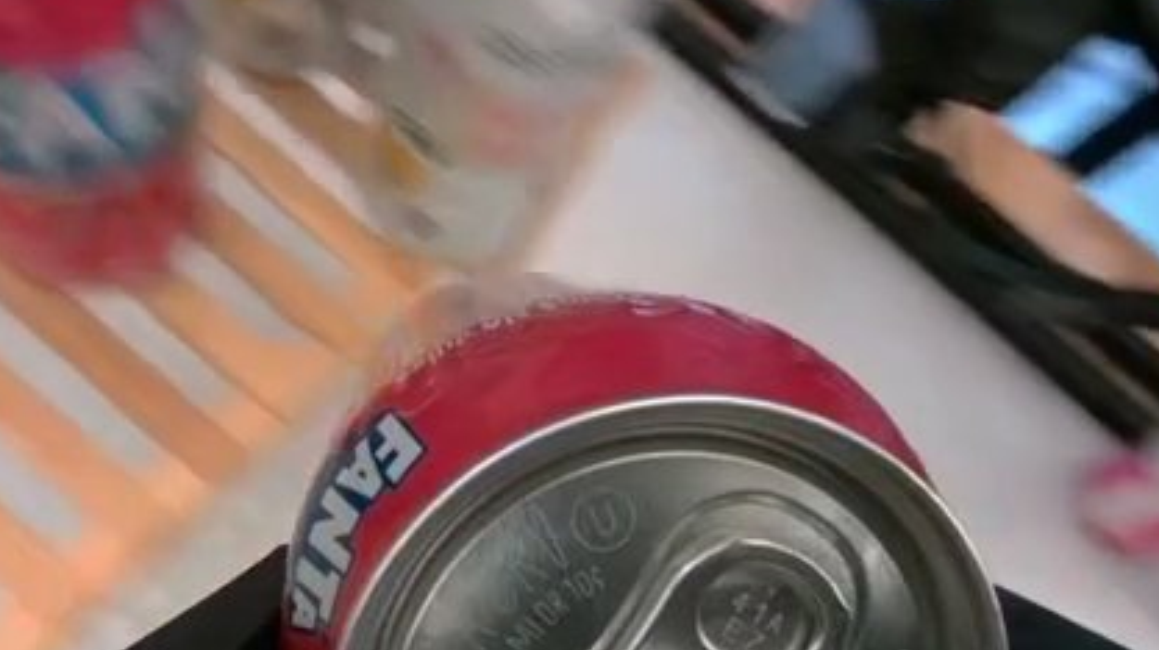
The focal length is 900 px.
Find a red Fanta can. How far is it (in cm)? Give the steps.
Position in the image: (635, 598)
Opposite edges: (284, 605), (996, 605)
Size in pixels = 996 - 284 = 712 px
Actual size ~ 6.1 cm
Depth = focal length * actual size / size in pixels = 900 * 6.1 / 712 = 7.7 cm
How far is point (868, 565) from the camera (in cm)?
7.5
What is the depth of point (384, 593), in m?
0.072
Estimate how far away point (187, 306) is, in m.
0.268
